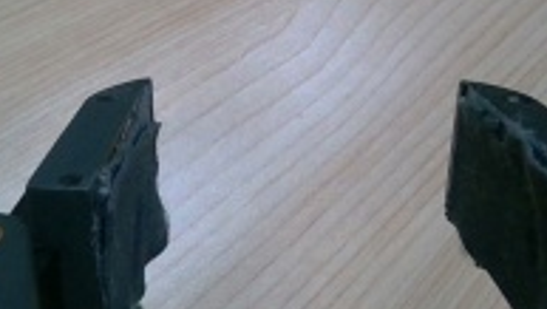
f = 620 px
Report the depth value at the surface at 420,219. Answer in millimetres.
=> about 190mm
how far apart the surface at 259,66 and the surface at 452,69
Answer in millimetres.
=> about 72mm
I want to know how far the surface at 426,262 is from the camera. Answer in millimetres.
=> about 184mm
Tell me by how much the surface at 423,26 is farther from the camera than the surface at 415,231. Answer in millimetres.
=> about 38mm
